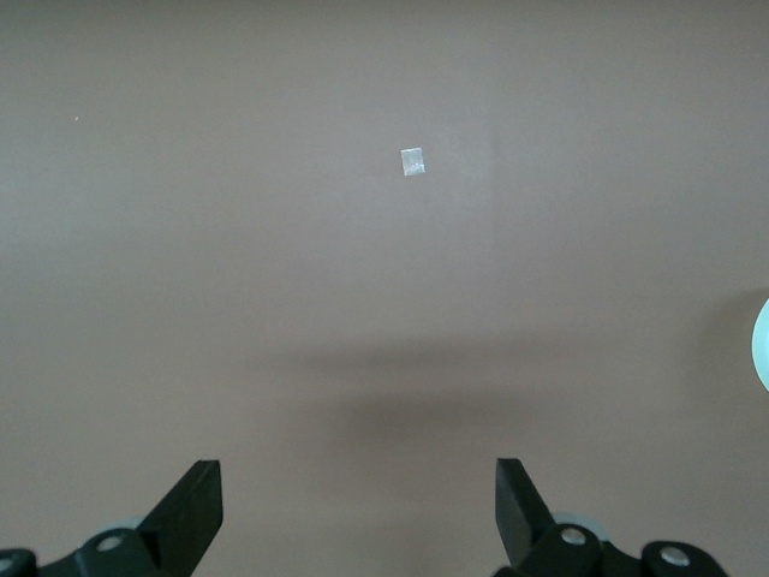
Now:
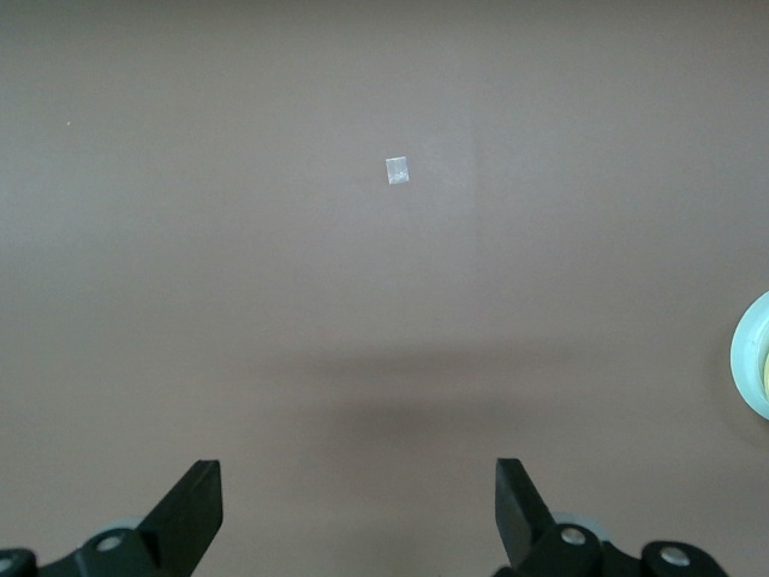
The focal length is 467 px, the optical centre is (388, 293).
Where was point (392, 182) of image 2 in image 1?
[407, 173]
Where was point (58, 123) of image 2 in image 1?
[66, 118]
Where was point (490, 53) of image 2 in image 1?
[507, 40]
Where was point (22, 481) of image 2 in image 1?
[37, 482]
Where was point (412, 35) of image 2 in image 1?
[427, 23]
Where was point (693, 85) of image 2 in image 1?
[714, 70]
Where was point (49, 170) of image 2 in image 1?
[58, 166]
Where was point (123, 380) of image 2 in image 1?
[137, 379]
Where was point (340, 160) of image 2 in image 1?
[355, 152]
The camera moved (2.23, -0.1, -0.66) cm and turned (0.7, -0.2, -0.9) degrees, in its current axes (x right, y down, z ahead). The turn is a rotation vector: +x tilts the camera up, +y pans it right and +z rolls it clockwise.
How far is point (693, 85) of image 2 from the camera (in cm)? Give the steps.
Match in image 1: (714, 70)
Lens distortion: small
With the camera's turn undone = (714, 70) rotated by (-0.7, 0.2, 0.9) degrees = (718, 82)
Disparity in x = 718 - 693 = 25 px
Pixels from centre = 718 - 388 = 330 px
Depth = (focal length · move right - pixels from centre · move ahead) / disparity = (467 · 2.23 - 330 · (-0.66)) / 25 = (1041.41 - (-217.8)) / 25 = 1259.21 / 25 = 50.4 cm
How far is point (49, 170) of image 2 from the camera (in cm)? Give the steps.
Match in image 1: (58, 166)
Lens distortion: small
With the camera's turn undone = (58, 166) rotated by (-0.7, 0.2, 0.9) degrees = (63, 167)
Disparity in x = 63 - 49 = 14 px
Pixels from centre = 63 - 388 = -325 px
Depth = (focal length · move right - pixels from centre · move ahead) / disparity = (467 · 2.23 - (-325) · (-0.66)) / 14 = (1041.41 - 214.5) / 14 = 826.91 / 14 = 59.1 cm
